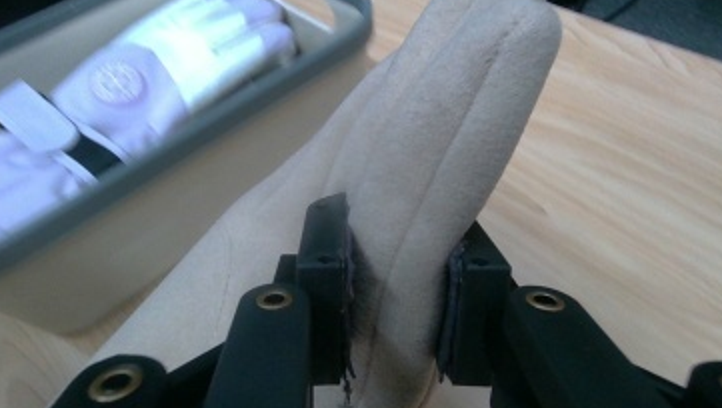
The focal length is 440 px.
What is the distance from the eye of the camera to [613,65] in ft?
1.08

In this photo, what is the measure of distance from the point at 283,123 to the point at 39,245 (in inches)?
5.07

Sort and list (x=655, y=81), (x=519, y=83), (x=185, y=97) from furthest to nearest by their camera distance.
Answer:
(x=655, y=81), (x=185, y=97), (x=519, y=83)

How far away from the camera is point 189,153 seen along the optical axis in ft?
0.67

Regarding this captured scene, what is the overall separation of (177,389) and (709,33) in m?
1.67

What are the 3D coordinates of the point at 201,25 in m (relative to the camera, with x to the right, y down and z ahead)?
(-0.107, -0.120, 0.287)

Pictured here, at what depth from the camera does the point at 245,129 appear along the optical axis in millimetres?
222

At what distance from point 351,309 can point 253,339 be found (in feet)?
0.10

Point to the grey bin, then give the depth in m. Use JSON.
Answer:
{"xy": [169, 149], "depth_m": 0.196}

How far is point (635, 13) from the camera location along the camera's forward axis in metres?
1.38

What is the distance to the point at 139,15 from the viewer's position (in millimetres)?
325

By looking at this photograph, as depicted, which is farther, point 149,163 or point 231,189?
point 231,189

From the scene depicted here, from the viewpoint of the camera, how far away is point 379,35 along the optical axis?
0.38m

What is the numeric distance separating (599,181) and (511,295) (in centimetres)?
22.8

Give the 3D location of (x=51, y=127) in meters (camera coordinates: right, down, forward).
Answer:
(-0.172, -0.043, 0.233)

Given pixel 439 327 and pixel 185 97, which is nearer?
pixel 439 327

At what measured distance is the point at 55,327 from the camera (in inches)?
8.84

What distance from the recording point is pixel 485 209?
26.2 centimetres
